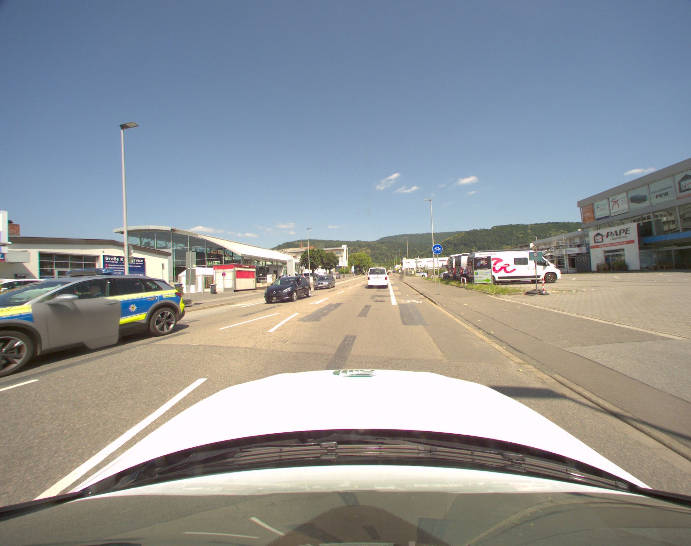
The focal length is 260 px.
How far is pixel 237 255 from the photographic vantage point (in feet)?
125

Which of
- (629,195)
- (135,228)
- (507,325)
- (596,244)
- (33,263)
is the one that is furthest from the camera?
(135,228)

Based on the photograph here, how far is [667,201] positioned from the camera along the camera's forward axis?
27512 millimetres

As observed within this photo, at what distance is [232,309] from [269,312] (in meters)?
3.55

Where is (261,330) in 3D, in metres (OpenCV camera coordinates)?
(-2.47, 1.63, 7.15)

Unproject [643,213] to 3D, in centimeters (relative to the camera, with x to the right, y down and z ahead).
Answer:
(3565, -689, 3143)

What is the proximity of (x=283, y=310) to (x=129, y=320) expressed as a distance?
5495mm

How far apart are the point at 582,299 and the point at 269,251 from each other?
54.6 metres

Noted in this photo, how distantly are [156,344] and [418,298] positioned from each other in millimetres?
12414

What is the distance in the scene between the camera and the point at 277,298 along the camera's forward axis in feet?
47.2

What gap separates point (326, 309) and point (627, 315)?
9.22 meters

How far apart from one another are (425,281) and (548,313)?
24.0 metres

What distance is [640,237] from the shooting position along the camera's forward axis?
101 ft

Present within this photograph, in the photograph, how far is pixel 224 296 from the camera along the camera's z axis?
22285 mm

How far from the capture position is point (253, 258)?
40211mm

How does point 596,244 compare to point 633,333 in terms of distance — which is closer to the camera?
point 633,333

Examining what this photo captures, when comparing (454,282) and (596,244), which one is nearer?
(454,282)

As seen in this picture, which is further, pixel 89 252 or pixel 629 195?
pixel 629 195

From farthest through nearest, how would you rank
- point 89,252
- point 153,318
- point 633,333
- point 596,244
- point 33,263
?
point 596,244
point 89,252
point 33,263
point 153,318
point 633,333

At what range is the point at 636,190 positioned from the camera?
30842 mm

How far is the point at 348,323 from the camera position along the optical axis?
7961 mm

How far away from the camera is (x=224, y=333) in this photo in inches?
269

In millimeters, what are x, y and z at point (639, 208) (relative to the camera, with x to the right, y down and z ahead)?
(34388, -7405, 30688)
